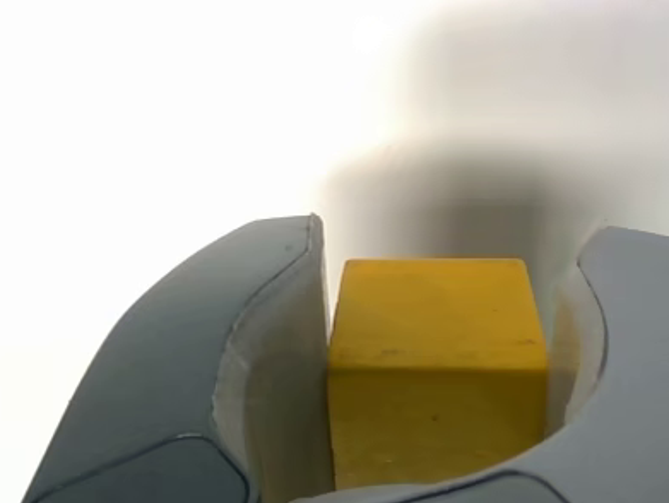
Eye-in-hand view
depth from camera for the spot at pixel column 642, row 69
Roughly 220 mm from the viewpoint.

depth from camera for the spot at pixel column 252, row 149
Roughly 240 mm from the viewpoint.

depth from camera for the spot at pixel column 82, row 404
Roughly 78 mm from the viewpoint.

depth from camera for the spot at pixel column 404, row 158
Roughly 237 mm from the viewpoint.

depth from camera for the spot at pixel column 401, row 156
Roughly 237 mm from the viewpoint.

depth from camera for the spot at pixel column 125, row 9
Roughly 224 mm from the viewpoint.

